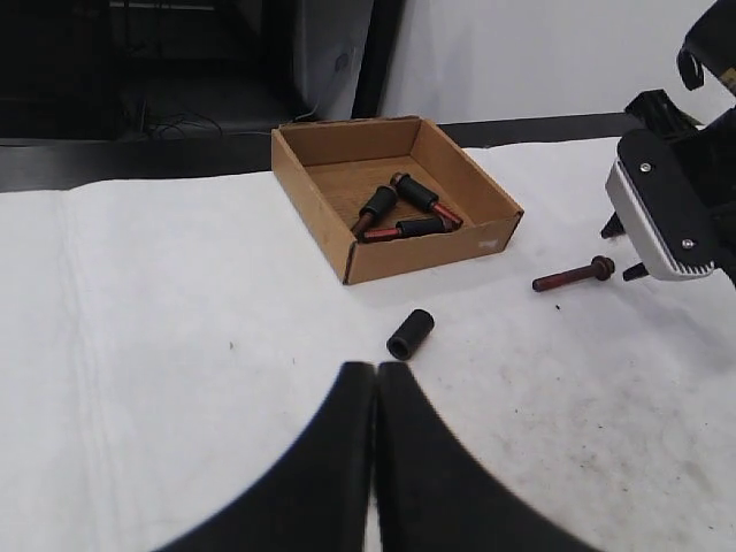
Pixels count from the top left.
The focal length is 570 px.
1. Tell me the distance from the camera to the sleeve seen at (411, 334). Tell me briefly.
Maybe 35.7 centimeters.
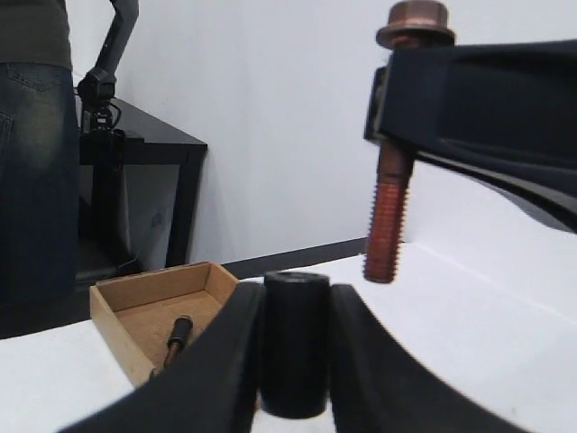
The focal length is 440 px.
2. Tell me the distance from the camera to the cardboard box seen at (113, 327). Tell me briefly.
Maybe 43.9 centimeters.
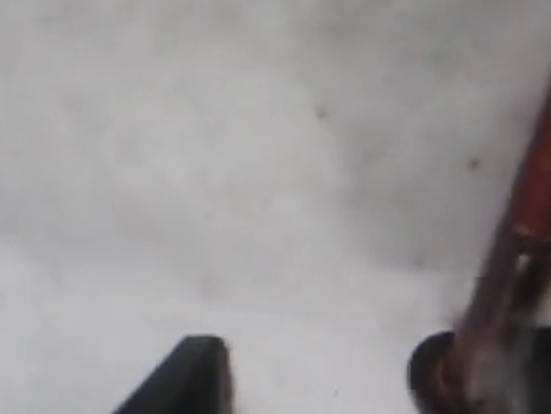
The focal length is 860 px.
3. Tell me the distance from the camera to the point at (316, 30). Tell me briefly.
Maybe 11.7 centimeters.
